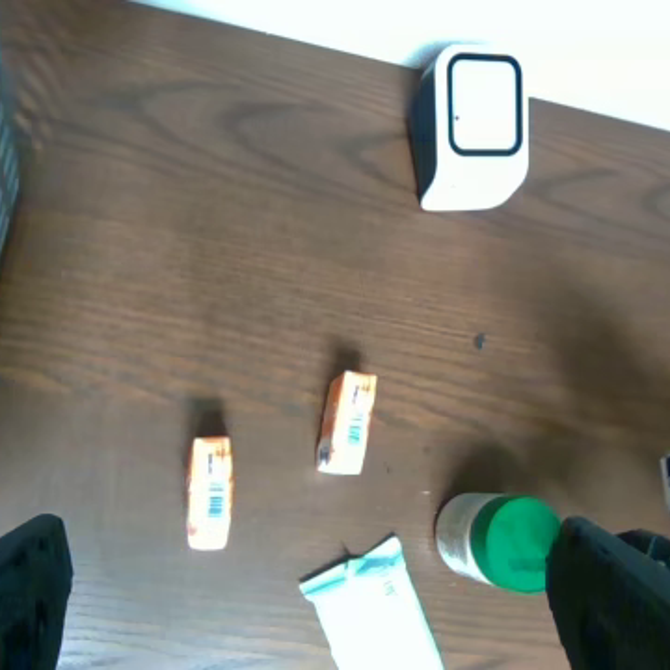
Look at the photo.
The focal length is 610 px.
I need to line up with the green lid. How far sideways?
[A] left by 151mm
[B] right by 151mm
[B] right by 151mm
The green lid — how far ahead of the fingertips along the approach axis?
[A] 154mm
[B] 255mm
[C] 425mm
[B] 255mm
